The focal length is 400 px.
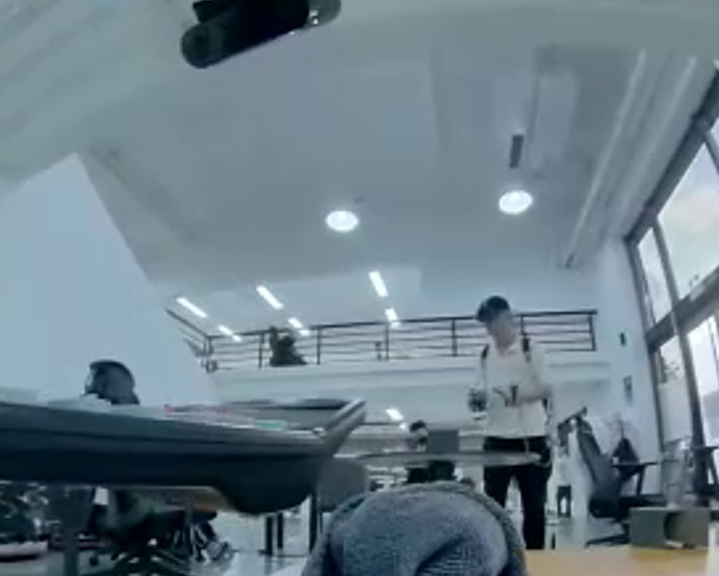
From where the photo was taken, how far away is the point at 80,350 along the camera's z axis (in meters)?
3.183

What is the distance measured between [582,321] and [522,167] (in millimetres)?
2811

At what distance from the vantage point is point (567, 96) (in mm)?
4731

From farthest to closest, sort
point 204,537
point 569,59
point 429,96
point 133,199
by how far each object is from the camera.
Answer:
point 133,199 > point 429,96 > point 569,59 > point 204,537

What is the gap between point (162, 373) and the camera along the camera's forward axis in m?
4.575

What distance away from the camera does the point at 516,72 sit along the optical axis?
15.214 feet

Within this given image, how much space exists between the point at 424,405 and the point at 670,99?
18.672ft

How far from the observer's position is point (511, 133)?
17.653ft

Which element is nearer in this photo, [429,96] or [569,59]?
[569,59]

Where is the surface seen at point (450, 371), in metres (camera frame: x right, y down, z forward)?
(1.537, 1.363, 6.498)

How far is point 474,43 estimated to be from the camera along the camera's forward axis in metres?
1.697

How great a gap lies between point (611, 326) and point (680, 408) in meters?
1.923

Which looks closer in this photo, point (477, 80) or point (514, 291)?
point (477, 80)

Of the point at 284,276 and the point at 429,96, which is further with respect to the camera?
the point at 284,276

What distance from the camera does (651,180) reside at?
4.826 meters

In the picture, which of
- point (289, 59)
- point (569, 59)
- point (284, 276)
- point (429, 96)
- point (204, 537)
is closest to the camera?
point (289, 59)

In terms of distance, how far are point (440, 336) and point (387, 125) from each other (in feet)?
11.633

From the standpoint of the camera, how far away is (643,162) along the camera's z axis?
457.2 centimetres

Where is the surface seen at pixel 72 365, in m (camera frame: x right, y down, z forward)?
(-2.478, 0.540, 3.031)

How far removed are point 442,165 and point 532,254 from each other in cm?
258.4

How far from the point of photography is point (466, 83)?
490.6 cm

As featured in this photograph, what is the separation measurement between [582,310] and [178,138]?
273.41 inches

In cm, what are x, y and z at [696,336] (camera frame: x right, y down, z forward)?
(398.6, 35.4, 385.2)
